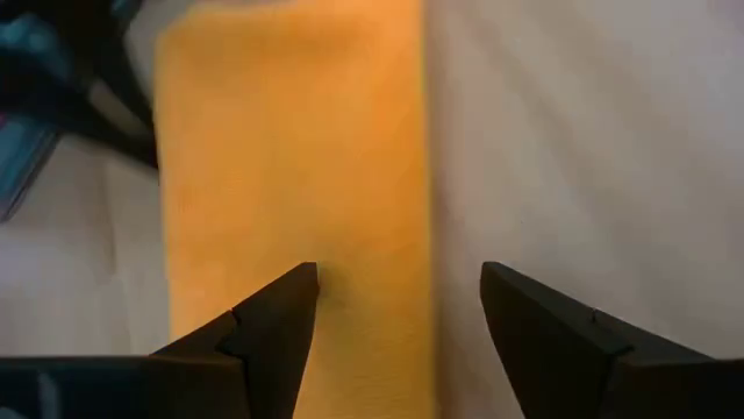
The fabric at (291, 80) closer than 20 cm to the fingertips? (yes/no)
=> Yes.
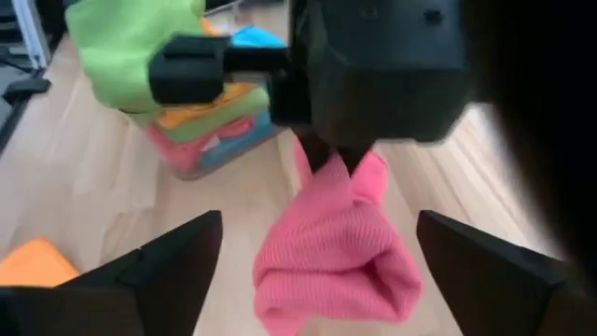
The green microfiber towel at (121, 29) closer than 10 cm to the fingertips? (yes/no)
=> No.
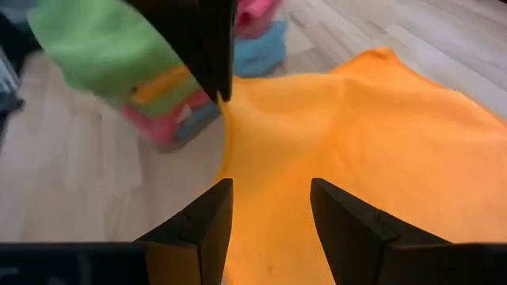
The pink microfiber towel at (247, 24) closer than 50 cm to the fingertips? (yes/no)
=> Yes.
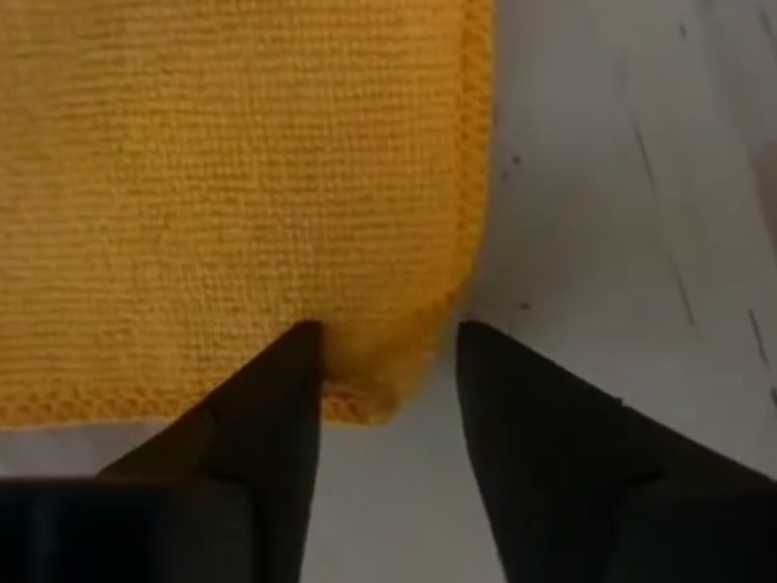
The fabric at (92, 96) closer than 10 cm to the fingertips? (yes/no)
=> Yes.
